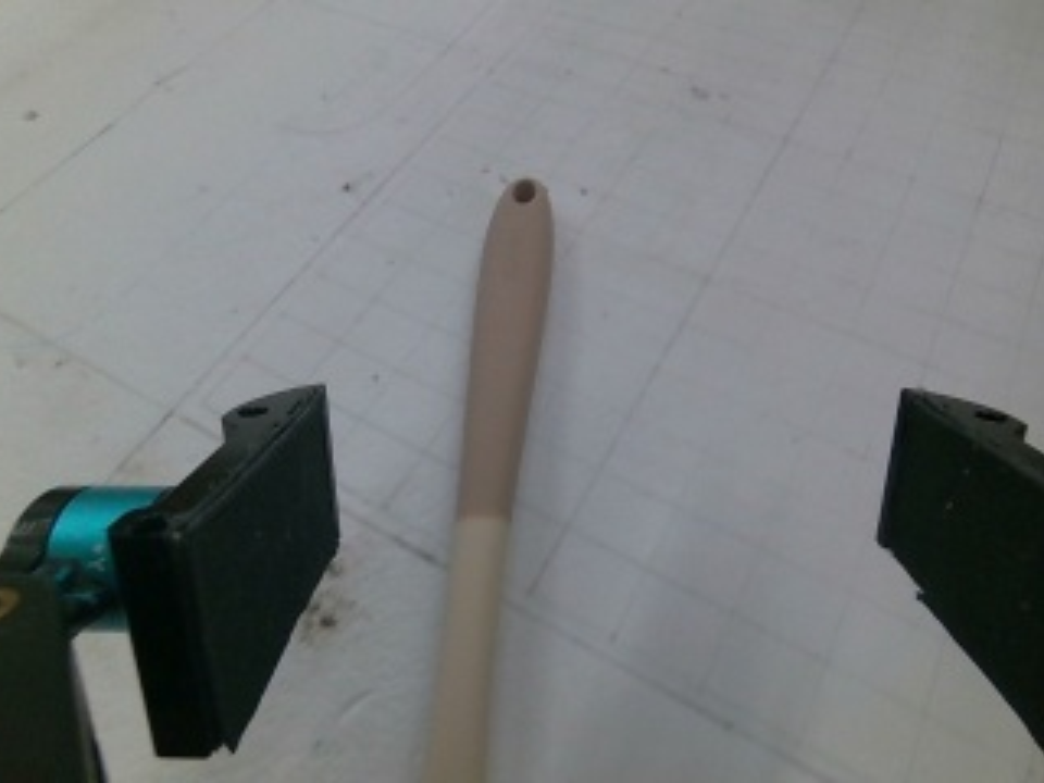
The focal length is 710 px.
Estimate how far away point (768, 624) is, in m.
0.174
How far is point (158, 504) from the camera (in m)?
0.070
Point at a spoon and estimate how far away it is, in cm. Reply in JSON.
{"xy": [500, 393], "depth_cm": 20.8}
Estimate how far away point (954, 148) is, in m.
0.266
